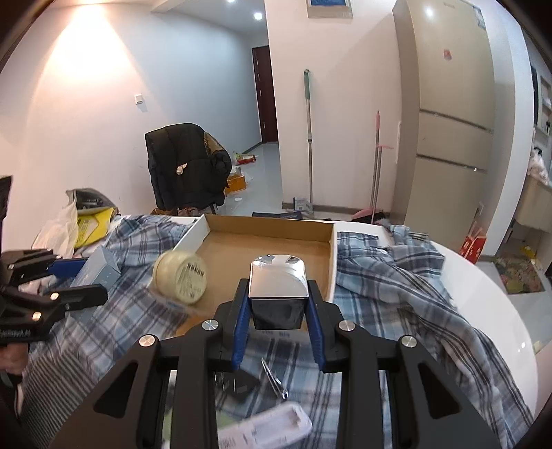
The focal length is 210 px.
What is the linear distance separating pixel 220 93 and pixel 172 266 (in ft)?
10.673

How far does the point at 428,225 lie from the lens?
1068 mm

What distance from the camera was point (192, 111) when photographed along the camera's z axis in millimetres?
2180

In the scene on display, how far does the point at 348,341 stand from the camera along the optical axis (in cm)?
6.9

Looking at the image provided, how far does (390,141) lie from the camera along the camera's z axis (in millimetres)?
1275

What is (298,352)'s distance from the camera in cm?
20.8

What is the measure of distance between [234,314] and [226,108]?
3468 millimetres

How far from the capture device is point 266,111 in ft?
12.654

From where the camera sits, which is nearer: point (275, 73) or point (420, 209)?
point (420, 209)

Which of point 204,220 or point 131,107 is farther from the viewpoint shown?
point 131,107

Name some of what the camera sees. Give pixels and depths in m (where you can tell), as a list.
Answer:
- cream round jar (181, 276): 0.240 m
- white round table (483, 287)
- white remote (273, 428)
- plaid blue shirt (397, 276): 0.239 m
- black coat (186, 166): 1.337 m

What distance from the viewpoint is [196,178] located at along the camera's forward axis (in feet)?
4.509

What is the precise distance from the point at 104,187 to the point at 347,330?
76.66 inches

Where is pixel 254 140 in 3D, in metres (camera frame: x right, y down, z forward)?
(-0.418, -1.788, 3.919)

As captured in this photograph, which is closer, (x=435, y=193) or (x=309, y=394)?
(x=309, y=394)

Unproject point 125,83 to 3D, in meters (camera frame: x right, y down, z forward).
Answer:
(-1.352, -1.321, 1.191)

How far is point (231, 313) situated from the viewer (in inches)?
3.39

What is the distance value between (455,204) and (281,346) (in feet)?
4.323
